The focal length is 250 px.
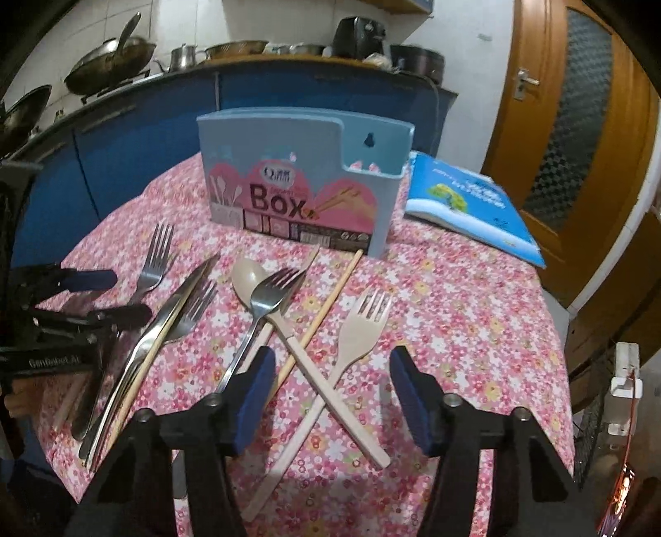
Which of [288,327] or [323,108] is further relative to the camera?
[323,108]

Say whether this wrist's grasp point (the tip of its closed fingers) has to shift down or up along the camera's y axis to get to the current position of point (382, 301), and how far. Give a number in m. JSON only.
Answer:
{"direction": "up", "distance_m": 0.026}

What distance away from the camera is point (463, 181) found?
37.3 centimetres

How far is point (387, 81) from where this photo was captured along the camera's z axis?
2.388 feet

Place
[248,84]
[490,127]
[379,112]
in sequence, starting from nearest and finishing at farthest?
1. [248,84]
2. [379,112]
3. [490,127]

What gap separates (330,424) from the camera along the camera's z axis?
122 mm

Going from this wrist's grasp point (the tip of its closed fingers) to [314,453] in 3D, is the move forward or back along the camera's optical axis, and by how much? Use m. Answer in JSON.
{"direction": "back", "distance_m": 0.018}

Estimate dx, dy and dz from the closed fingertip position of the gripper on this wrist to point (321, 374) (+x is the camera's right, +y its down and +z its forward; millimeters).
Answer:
(-6, 10, 2)

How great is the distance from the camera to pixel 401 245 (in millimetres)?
260

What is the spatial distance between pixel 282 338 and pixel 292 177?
0.395 ft

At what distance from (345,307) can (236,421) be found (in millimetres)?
119

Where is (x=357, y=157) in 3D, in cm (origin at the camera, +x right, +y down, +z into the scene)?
(2.5, -12.3, 21.7)

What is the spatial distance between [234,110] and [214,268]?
6.88 inches

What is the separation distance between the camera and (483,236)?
248 mm

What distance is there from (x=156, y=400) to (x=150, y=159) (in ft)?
2.001

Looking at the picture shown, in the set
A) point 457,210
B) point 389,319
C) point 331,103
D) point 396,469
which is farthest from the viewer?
point 331,103

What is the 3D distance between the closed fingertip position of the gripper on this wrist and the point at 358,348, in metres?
0.030

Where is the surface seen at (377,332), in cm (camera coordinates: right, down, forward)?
(3.1, 3.0, 16.4)

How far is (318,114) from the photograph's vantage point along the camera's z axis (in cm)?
19.7

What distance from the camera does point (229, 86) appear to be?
0.456 m

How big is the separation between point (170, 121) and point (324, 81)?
0.481 metres

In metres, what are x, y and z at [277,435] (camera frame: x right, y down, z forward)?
(-0.028, 0.078, 0.116)

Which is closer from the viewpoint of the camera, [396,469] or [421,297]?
[396,469]

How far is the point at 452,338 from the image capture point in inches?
6.40

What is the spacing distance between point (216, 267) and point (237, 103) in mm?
583

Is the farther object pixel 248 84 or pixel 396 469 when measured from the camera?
pixel 248 84

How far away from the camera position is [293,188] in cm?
18.8
